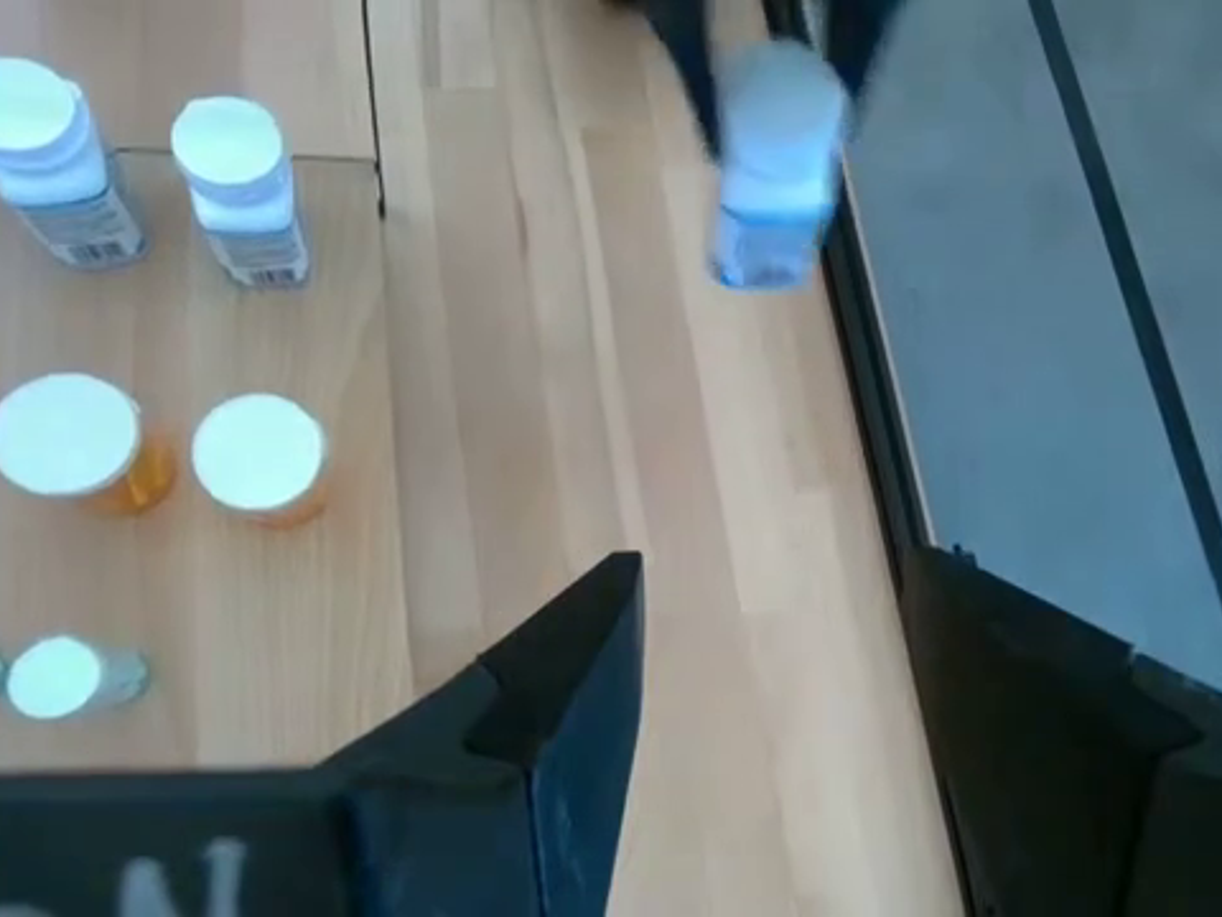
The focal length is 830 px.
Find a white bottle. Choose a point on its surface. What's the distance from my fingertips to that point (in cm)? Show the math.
Where the fingertips would meet: at (775, 598), depth ≈ 10.9 cm
White bottle: at (19, 110), depth ≈ 29.7 cm
Ahead = object depth − fingertip depth = 29.7 − 10.9 = 18.8 cm
Right of the fingertips ≈ -25.7 cm
Down from the fingertips ≈ -14.5 cm
Total distance = √(ahead² + right² + down²) = √(18.8² + (-25.7)² + (-14.5)²) = 35.0 cm
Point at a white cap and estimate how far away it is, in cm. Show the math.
Position in the image: (64, 424)
Opposite edges: (63, 375), (63, 495)
Size in pixels = 495 − 375 = 120 px
True size ≈ 4.4 cm
Depth = focal length × true size ÷ size in pixels = 830 × 4.4 ÷ 120 = 30.4 cm
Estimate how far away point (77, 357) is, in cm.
35.8
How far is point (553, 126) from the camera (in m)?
0.51
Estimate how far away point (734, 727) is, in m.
0.45
